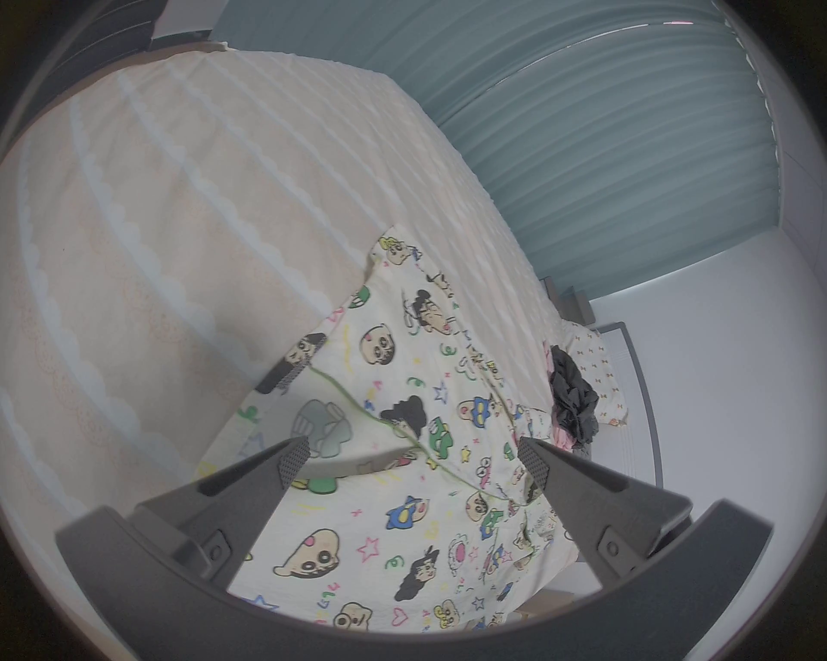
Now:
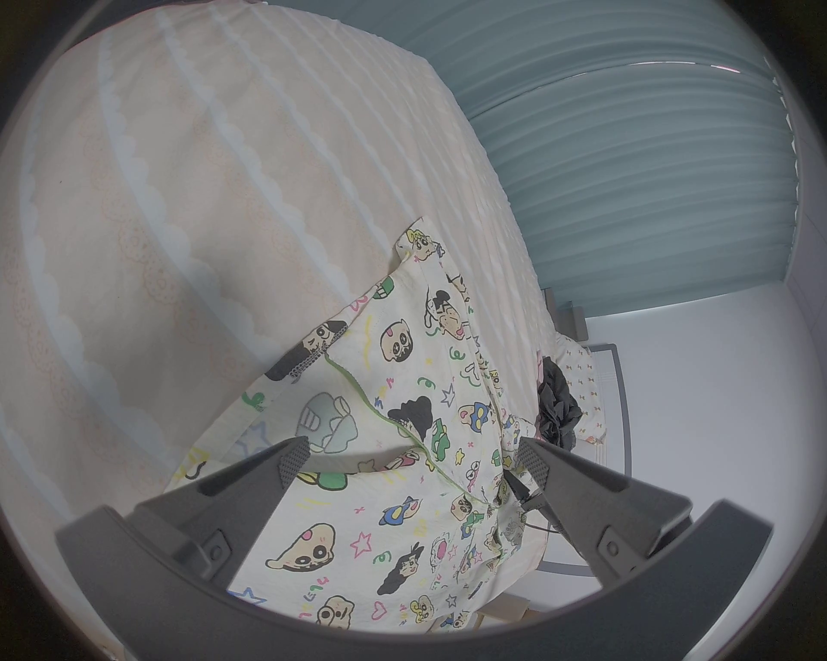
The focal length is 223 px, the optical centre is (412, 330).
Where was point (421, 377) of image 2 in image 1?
[409, 377]
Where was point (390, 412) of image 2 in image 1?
[383, 413]
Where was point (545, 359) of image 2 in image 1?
[553, 348]
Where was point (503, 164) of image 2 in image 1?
[484, 160]
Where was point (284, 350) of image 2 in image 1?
[270, 367]
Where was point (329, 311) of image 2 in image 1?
[311, 328]
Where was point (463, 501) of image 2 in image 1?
[478, 500]
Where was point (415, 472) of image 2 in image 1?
[412, 471]
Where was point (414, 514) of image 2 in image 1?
[423, 517]
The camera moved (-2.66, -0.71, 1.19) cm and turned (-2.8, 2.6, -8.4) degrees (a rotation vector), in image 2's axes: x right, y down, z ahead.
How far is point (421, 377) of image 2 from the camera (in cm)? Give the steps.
In image 1: (409, 377)
Lens distortion: small
With the camera's turn undone = (409, 377) rotated by (2.8, -2.6, 8.4) degrees = (393, 364)
Shift in x = 393 - 421 = -28 px
Pixels from centre = 393 - 412 = -19 px
Depth = (focal length * move right - pixels from centre * move ahead) / shift = (223 * (-2.66) - (-19) * 1.19) / (-28) = (-593.18 - (-22.61)) / (-28) = -570.57 / (-28) = 20.4 cm
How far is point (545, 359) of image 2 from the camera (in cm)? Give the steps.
In image 1: (553, 348)
Lens distortion: too large to triangulate
Depth ≈ 86.1 cm
